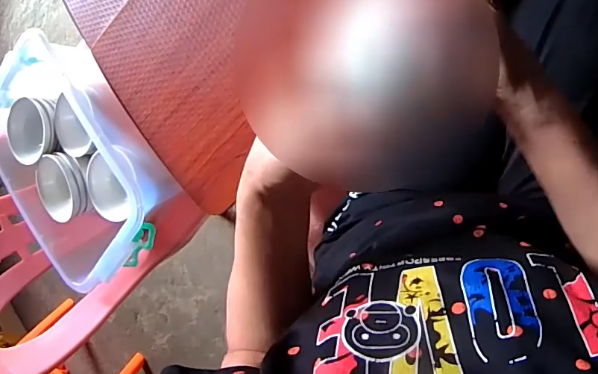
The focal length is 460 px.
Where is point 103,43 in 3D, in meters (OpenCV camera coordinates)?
(-0.284, -0.179, 0.583)

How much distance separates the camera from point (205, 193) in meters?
0.572

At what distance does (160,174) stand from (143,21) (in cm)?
21.0

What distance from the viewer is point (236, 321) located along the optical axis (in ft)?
1.366

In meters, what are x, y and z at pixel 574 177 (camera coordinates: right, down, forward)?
(0.203, 0.000, 0.298)

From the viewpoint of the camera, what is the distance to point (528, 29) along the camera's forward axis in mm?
423

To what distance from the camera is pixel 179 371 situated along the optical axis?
36.7 cm

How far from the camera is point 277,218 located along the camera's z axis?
1.181 ft

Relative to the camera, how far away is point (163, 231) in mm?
738

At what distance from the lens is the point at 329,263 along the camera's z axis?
0.494m

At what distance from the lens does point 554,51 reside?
0.402 meters

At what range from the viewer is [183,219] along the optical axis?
0.734 metres

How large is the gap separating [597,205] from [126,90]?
1.840ft

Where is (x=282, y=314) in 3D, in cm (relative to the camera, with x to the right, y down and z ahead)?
(-1.9, 11.6, 40.7)
